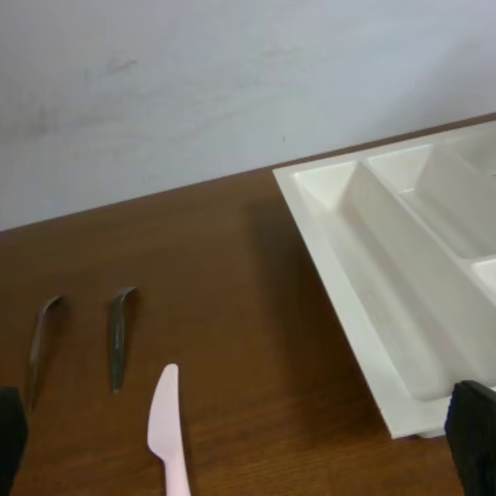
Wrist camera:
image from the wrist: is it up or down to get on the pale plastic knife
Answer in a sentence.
That's a move down.
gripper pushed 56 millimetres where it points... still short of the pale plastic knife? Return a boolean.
true
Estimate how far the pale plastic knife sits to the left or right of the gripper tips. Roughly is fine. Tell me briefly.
50 millimetres left or so.
